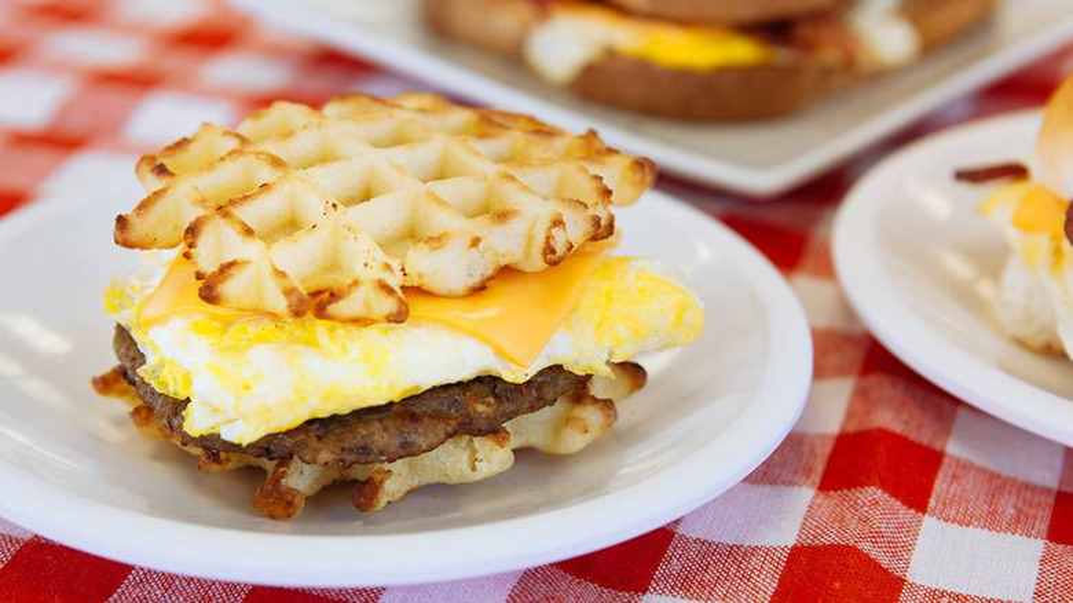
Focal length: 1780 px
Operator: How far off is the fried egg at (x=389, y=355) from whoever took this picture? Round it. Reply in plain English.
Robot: That's 0.32 metres.
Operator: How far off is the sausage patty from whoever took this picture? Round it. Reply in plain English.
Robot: That's 0.32 metres.
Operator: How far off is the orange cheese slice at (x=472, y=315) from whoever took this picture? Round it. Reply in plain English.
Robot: That's 0.33 metres.
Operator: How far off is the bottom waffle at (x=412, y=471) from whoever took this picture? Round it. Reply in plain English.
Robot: That's 0.34 metres.
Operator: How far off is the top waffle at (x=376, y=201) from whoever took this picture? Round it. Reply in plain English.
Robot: That's 0.34 metres.
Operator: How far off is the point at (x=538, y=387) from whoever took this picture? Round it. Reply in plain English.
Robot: That's 0.34 metres.
